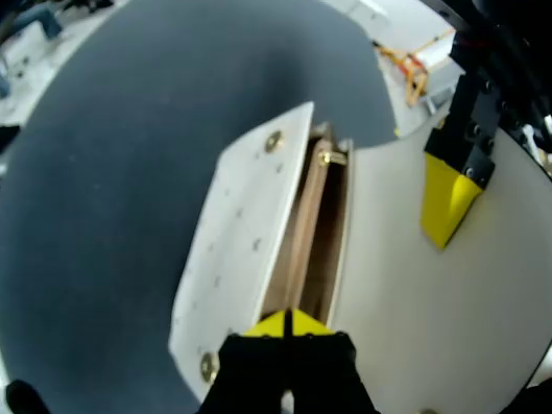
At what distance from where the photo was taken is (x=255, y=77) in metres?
0.30

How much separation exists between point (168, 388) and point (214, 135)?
298 mm

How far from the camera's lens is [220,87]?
0.27 metres

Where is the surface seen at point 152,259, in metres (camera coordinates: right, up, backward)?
(-0.124, -0.049, -0.194)

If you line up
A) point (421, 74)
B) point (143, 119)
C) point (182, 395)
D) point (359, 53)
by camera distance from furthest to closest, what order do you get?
point (421, 74), point (359, 53), point (143, 119), point (182, 395)

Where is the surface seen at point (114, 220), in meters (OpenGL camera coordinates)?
(-0.166, -0.009, -0.184)

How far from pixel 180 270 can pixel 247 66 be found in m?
0.31

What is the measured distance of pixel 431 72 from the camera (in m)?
2.20

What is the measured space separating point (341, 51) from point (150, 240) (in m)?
0.58

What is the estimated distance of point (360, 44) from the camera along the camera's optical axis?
52.8 centimetres

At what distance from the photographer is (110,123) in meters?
0.20

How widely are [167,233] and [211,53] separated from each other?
0.917ft

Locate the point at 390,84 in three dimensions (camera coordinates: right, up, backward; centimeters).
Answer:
(137.7, 155.6, -218.9)

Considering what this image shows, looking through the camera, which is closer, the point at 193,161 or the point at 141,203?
the point at 141,203

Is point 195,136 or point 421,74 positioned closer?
point 195,136

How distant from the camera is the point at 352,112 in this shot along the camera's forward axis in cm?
38.6

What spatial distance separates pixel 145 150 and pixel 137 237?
96 mm

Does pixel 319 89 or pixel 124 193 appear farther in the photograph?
pixel 319 89

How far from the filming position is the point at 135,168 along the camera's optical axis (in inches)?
8.05

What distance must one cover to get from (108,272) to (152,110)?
19.2 cm

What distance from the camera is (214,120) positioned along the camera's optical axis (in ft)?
0.85

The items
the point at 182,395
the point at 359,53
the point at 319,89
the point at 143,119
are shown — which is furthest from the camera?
the point at 359,53

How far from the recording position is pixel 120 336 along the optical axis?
155 mm
